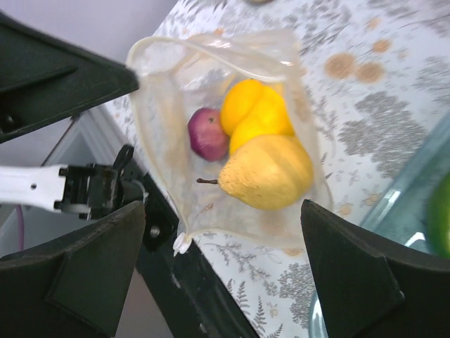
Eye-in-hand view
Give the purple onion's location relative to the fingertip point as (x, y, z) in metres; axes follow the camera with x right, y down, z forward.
-0.019, -0.061, 0.225
